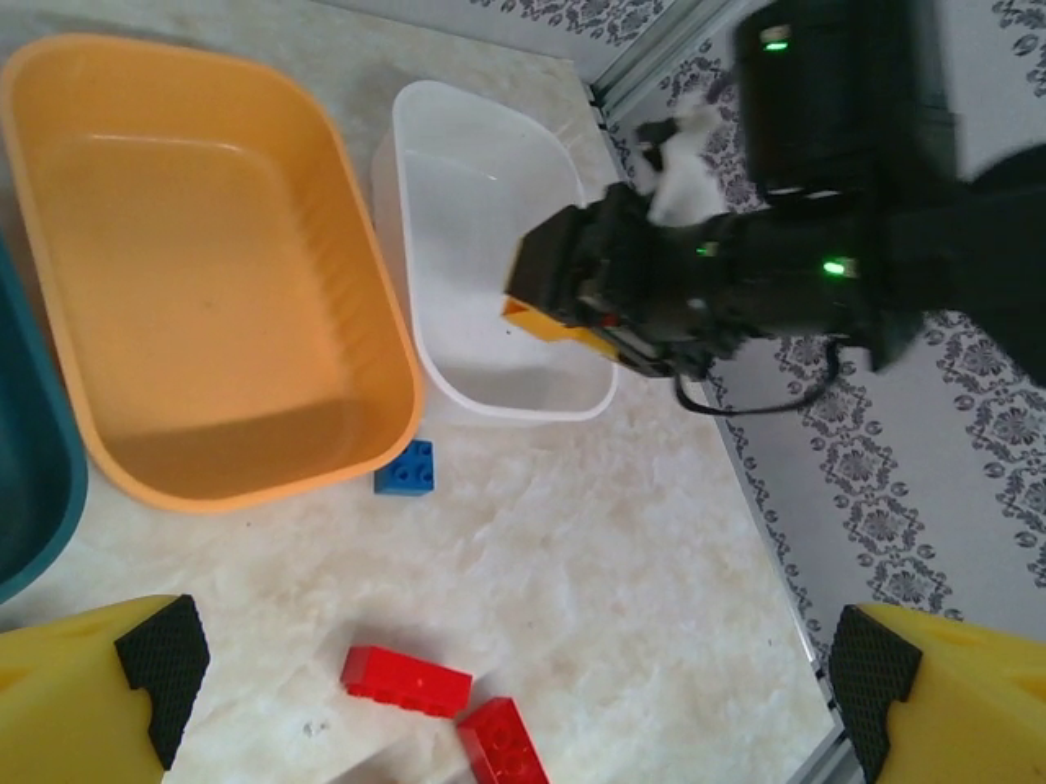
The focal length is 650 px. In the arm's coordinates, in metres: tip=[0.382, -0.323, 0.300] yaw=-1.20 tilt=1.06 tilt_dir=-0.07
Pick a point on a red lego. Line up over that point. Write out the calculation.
Red lego: pixel (386, 677)
Going straight down, the gripper lands at: (151, 677)
Offset right in the picture ≈ 0.104 m
Offset up in the picture ≈ 0.003 m
Picture right, in the arm's axes = (cos(yaw), sin(yaw)) = (cos(-1.20), sin(-1.20)) = (0.362, -0.932)
Picture up, in the arm's axes = (-sin(yaw), cos(yaw)) = (0.932, 0.362)
Move = offset right × picture right + offset up × picture up = 0.104 × (0.362, -0.932) + 0.003 × (0.932, 0.362) = (0.040, -0.096) m
Target = tip + move = (0.382, -0.323) + (0.040, -0.096) = (0.422, -0.419) m
Length of the move = √(0.040² + (-0.096)²) = 0.104 m
Lined up to begin with (within 0.02 m)? 0.104 ≥ 0.02, so no
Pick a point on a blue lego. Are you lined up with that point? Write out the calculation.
Blue lego: pixel (409, 474)
Going straight down, the gripper lands at: (151, 677)
Offset right in the picture ≈ 0.110 m
Offset up in the picture ≈ 0.116 m
Picture right, in the arm's axes = (cos(yaw), sin(yaw)) = (cos(-1.20), sin(-1.20)) = (0.362, -0.932)
Picture up, in the arm's axes = (-sin(yaw), cos(yaw)) = (0.932, 0.362)
Move = offset right × picture right + offset up × picture up = 0.110 × (0.362, -0.932) + 0.116 × (0.932, 0.362) = (0.148, -0.061) m
Target = tip + move = (0.382, -0.323) + (0.148, -0.061) = (0.530, -0.384) m
Length of the move = √(0.148² + (-0.061)²) = 0.160 m
Lined up (within 0.02 m)? 0.160 ≥ 0.02, so no
